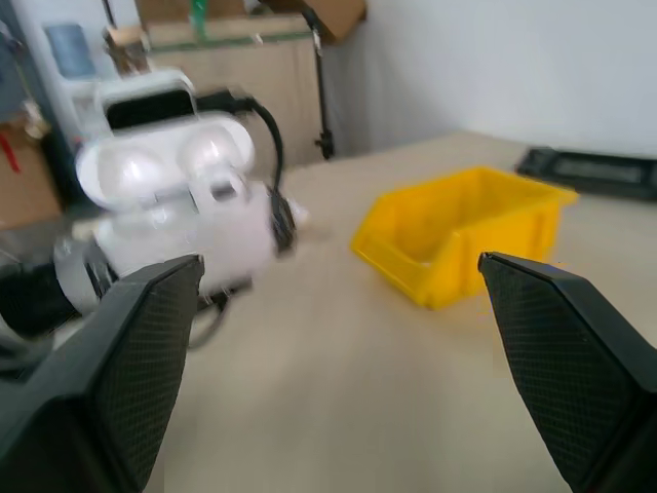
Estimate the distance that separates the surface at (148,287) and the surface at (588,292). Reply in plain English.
Roughly 80 mm.

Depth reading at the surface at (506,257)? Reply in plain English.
97 mm, roughly.

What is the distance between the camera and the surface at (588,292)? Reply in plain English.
I'd estimate 72 mm.

